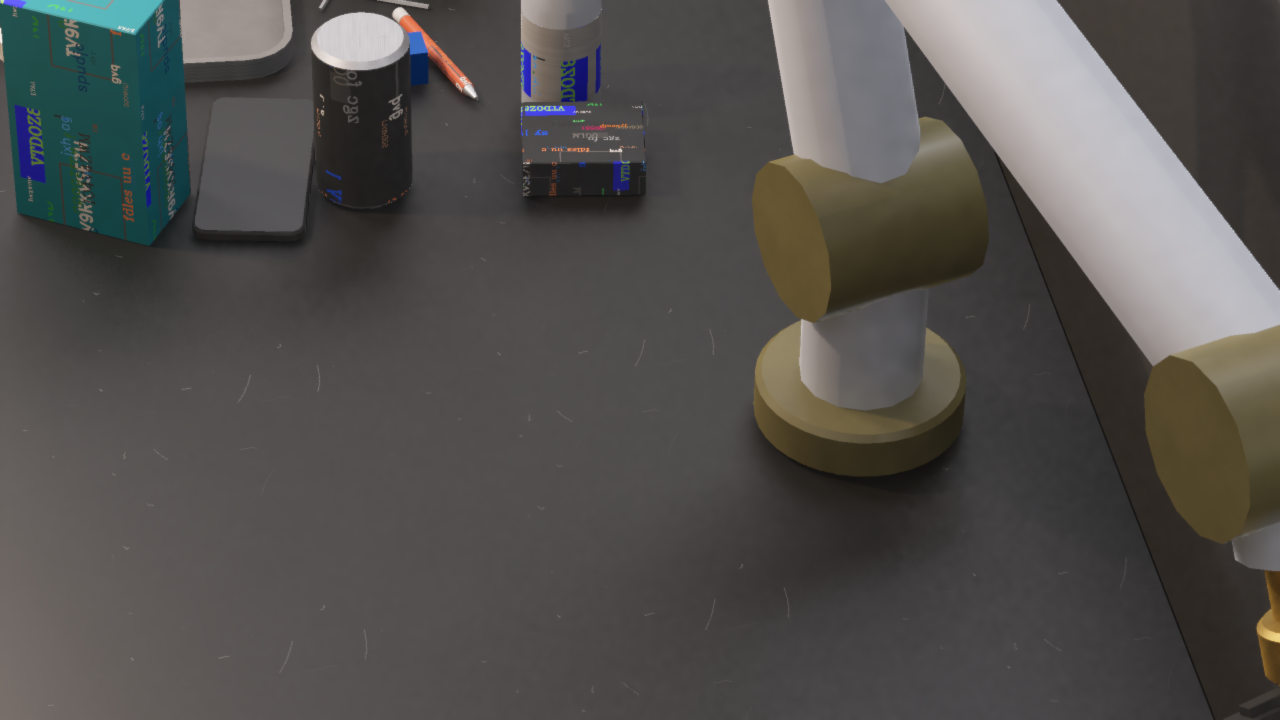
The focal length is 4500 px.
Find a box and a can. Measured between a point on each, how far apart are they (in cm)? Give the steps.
Box: pixel (583, 148), depth ≈ 307.4 cm
Can: pixel (362, 110), depth ≈ 300.7 cm
Difference in the image plane ≈ 14.9 cm
Depth difference = 307.4 - 300.7 = 6.7 cm
Distance = √(difference in the image plane² + depth difference²) = √(14.9² + 6.7²) = 16.3 cm
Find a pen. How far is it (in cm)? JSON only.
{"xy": [437, 55], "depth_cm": 319.2}
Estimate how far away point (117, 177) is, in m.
3.00
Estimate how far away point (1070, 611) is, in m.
2.75
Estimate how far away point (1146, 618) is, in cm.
274.9
